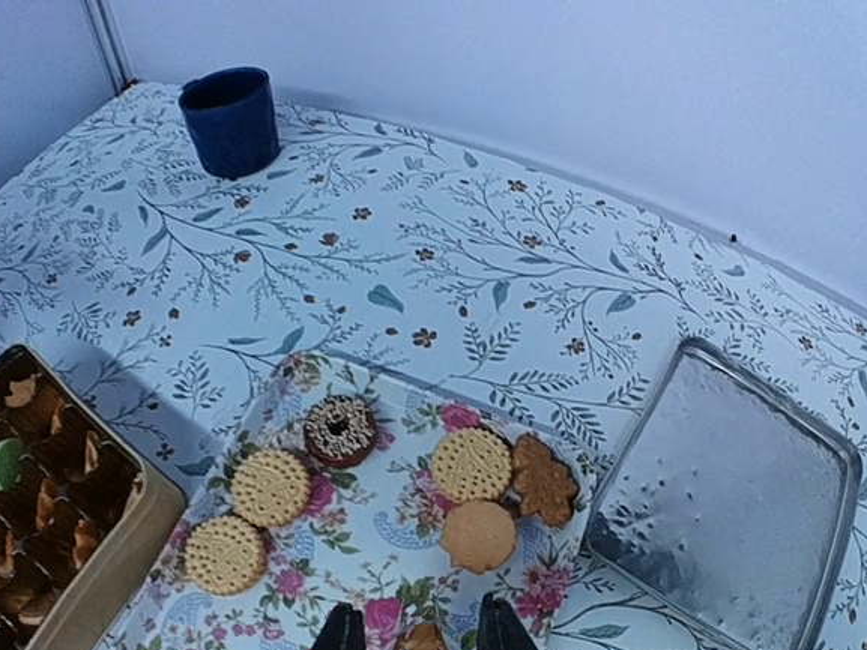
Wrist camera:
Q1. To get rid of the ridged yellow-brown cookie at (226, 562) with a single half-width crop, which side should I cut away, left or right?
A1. left

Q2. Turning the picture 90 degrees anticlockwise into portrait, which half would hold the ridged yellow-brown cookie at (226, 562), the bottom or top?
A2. bottom

